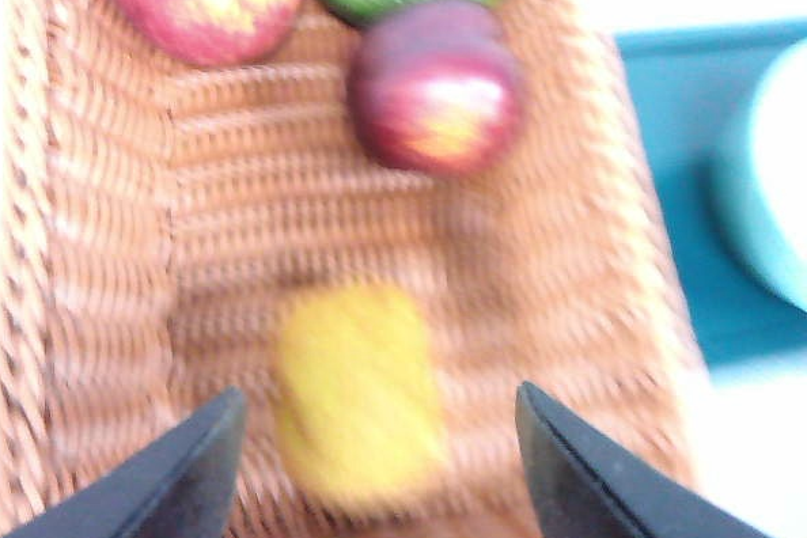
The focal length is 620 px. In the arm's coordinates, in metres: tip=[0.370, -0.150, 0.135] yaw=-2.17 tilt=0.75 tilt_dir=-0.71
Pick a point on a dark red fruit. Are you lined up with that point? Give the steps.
Dark red fruit: pixel (436, 86)
Spot straight below the gripper: (367, 434)
Error right in the picture: about 0.022 m
Error up in the picture: about 0.108 m
Picture right, in the arm's axes = (cos(yaw), sin(yaw)) = (cos(-2.17), sin(-2.17)) = (-0.564, -0.826)
Picture up, in the arm's axes = (-sin(yaw), cos(yaw)) = (0.826, -0.564)
Move = error right * picture right + error up * picture up = 0.022 * (-0.564, -0.826) + 0.108 * (0.826, -0.564) = (0.077, -0.079) m
New position = tip + move = (0.370, -0.150) + (0.077, -0.079) = (0.447, -0.229) m
Distance to move = sqrt(0.077^2 + (-0.079)^2) = 0.110 m
Lined up (within 0.02 m)? 0.110 >= 0.02, so no
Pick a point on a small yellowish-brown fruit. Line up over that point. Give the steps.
Small yellowish-brown fruit: pixel (356, 397)
Spot straight below the gripper: (367, 434)
Error right in the picture: about -0.003 m
Error up in the picture: about 0.010 m
Picture right, in the arm's axes = (cos(yaw), sin(yaw)) = (cos(-2.17), sin(-2.17)) = (-0.564, -0.826)
Picture up, in the arm's axes = (-sin(yaw), cos(yaw)) = (0.826, -0.564)
Move = error right * picture right + error up * picture up = -0.003 * (-0.564, -0.826) + 0.010 * (0.826, -0.564) = (0.010, -0.003) m
New position = tip + move = (0.370, -0.150) + (0.010, -0.003) = (0.380, -0.153) m
Distance to move = sqrt(0.010^2 + (-0.003)^2) = 0.010 m
Lined up already (within 0.02 m)? 0.010 < 0.02, so yes
